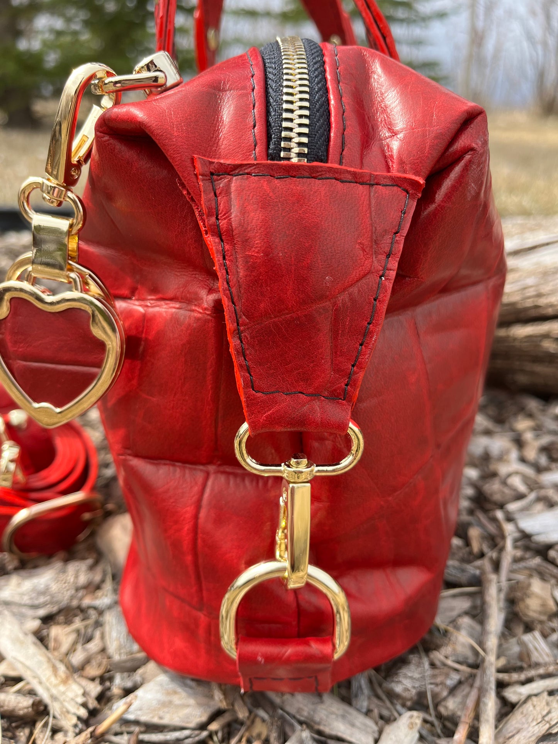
- Tell me the distance from the viewpoint to the leather strap tab at x=302, y=280.
- approximately 221 mm
- distance the spot at pixel x=338, y=322 and the leather strap tab at x=302, y=280
- approximately 16 mm
- Find the distance between the spot at pixel x=335, y=512 and the camera.
- approximately 269 mm
